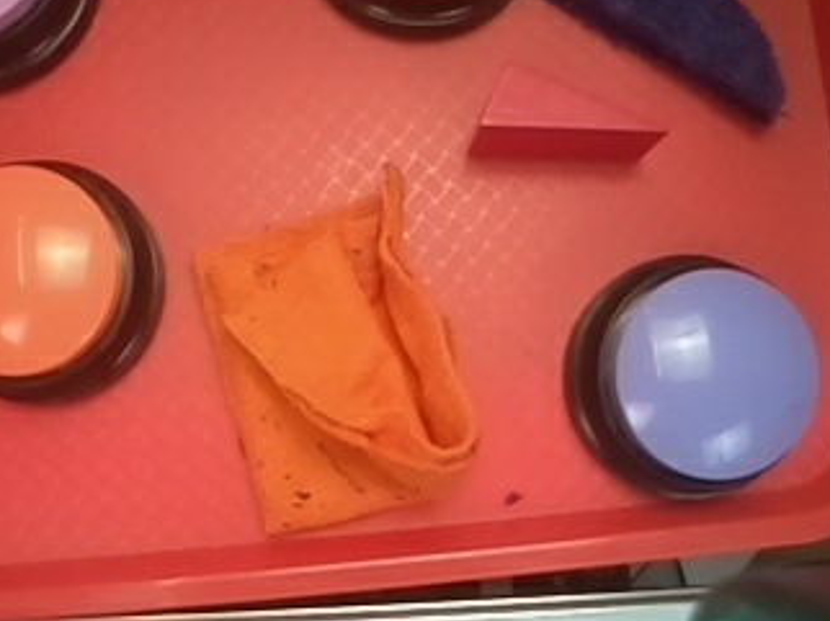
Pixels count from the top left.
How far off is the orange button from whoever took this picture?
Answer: ~0.276 m.
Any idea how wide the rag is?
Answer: ~0.079 m.
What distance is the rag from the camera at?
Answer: ~0.281 m.
